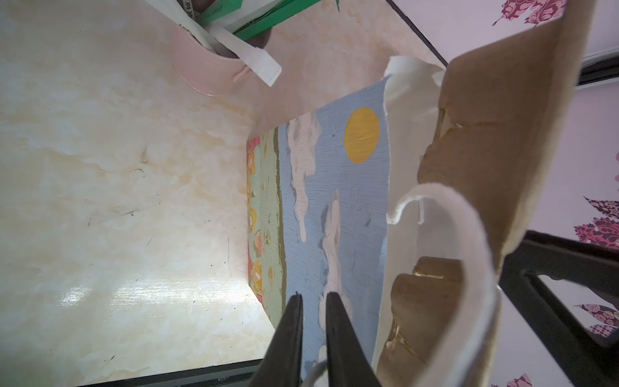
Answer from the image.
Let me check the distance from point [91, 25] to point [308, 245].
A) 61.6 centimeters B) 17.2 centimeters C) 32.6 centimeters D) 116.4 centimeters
C) 32.6 centimeters
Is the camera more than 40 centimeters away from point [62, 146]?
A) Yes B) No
B) No
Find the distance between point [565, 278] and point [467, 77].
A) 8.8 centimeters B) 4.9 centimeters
A) 8.8 centimeters
